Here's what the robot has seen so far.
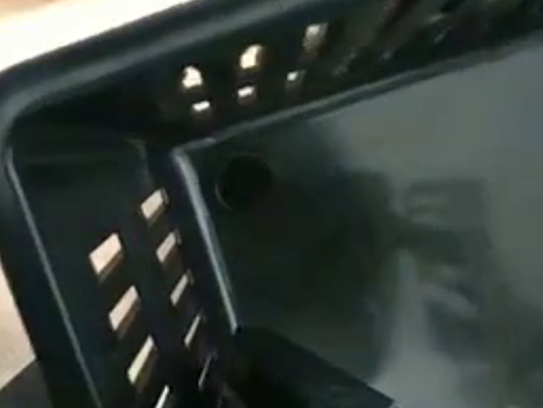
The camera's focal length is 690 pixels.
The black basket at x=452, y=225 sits 135 millimetres from the camera.
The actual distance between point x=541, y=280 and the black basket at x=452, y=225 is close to 20 millimetres.
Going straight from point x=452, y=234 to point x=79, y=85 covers 87 millimetres.
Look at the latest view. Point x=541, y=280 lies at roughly 140 millimetres from the camera.
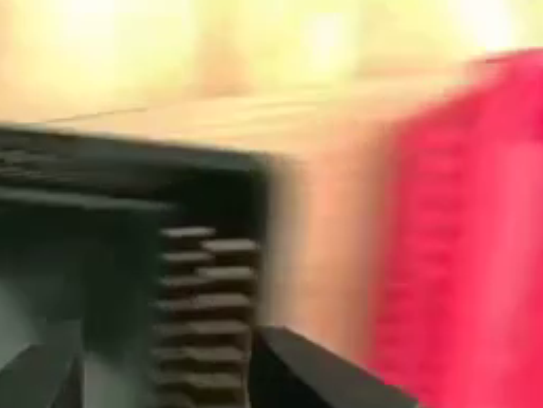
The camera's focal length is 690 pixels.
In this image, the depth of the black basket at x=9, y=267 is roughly 183 millimetres.
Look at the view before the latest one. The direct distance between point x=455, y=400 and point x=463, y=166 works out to 46 millimetres.
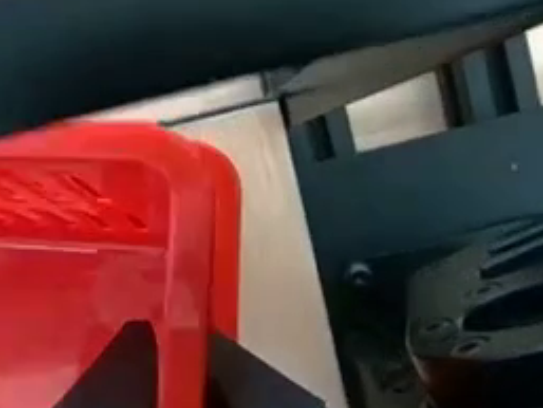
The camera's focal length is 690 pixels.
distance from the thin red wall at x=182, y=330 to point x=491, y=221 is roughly 173 millimetres
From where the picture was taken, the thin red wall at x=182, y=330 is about 78 millimetres away.
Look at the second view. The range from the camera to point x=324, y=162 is 230 millimetres.
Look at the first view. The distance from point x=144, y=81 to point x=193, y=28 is 9 millimetres.
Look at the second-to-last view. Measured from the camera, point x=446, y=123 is 202 millimetres away.
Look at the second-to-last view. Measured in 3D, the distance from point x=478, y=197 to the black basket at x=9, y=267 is 123 millimetres.
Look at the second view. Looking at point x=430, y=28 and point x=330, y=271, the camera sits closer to point x=330, y=271.
